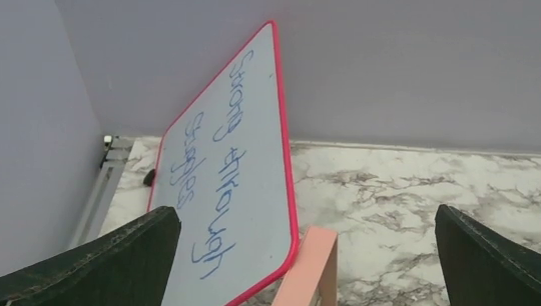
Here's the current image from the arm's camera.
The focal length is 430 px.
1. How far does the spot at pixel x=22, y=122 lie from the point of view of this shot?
approx. 58.0 centimeters
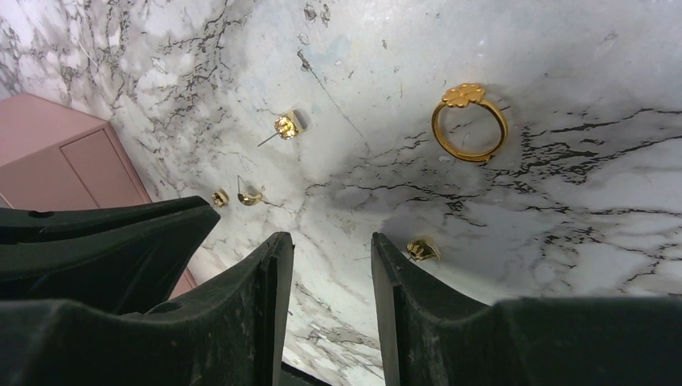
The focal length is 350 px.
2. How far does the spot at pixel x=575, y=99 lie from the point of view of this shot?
approx. 8.2 centimeters
